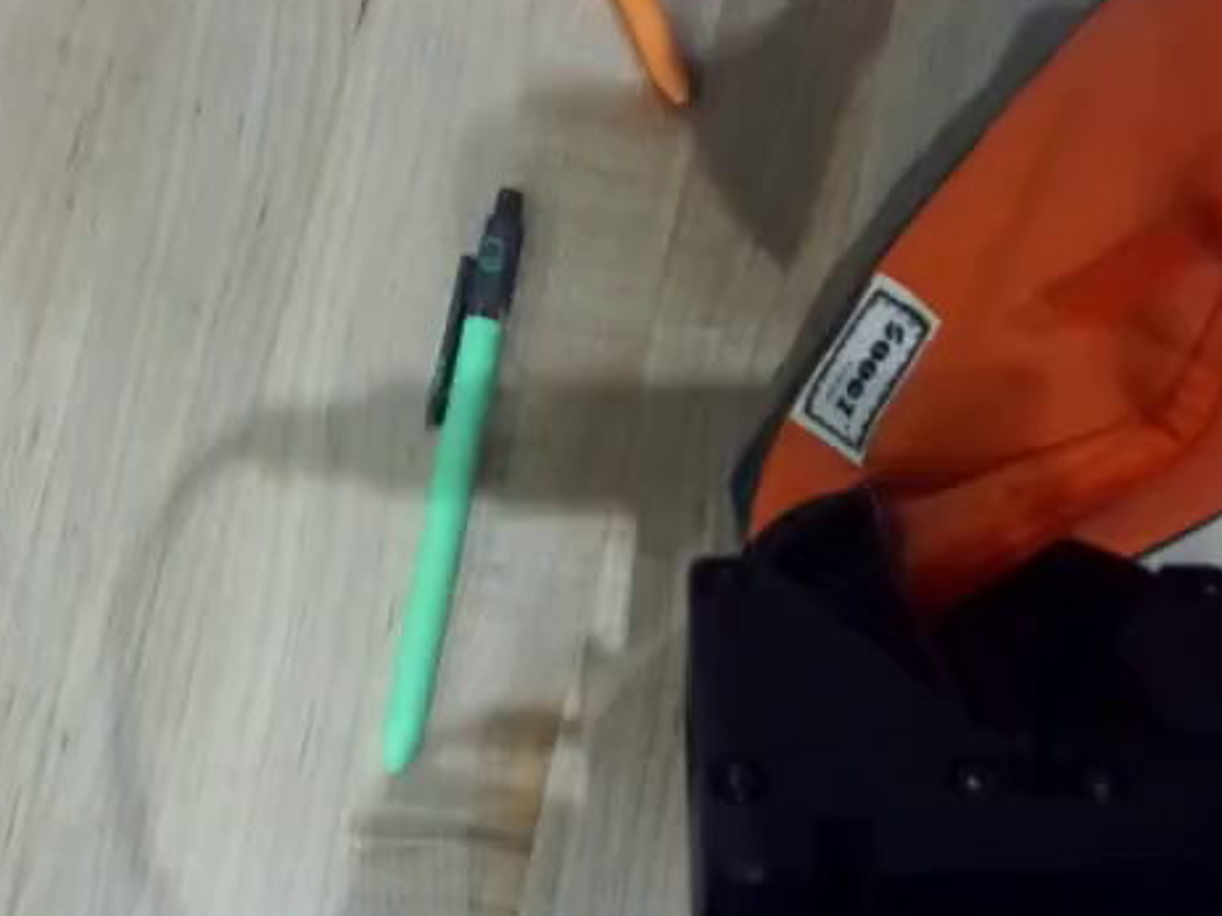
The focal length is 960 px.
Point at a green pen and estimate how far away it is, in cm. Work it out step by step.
Pixel: (463, 381)
Edges: (385, 768), (502, 191)
Apparent span = sqrt((502 - 385)^2 + (768 - 191)^2) = 589 px
Actual span: about 14.6 cm
Distance from the camera = focal length * actual span / apparent span = 960 * 14.6 / 589 = 23.8 cm
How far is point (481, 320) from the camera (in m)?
0.239
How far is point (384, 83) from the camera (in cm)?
24.9
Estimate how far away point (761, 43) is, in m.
0.258
